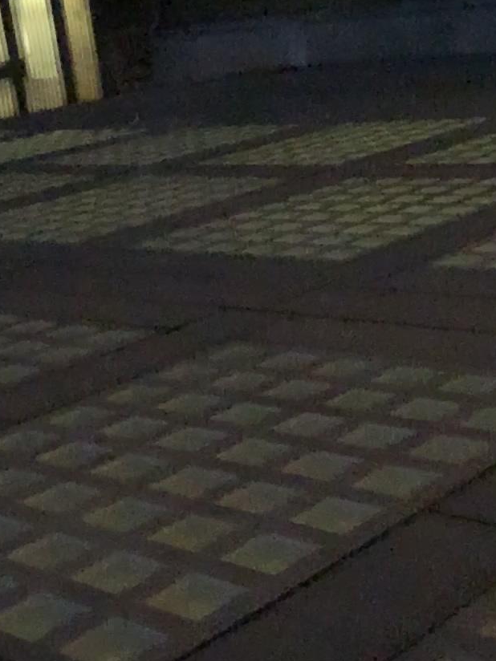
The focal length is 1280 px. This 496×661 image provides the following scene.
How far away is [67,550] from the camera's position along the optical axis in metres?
3.35

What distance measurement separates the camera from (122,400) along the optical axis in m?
4.53

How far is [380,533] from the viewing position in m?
3.22

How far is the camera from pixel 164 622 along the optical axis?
289 centimetres

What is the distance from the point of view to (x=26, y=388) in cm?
481
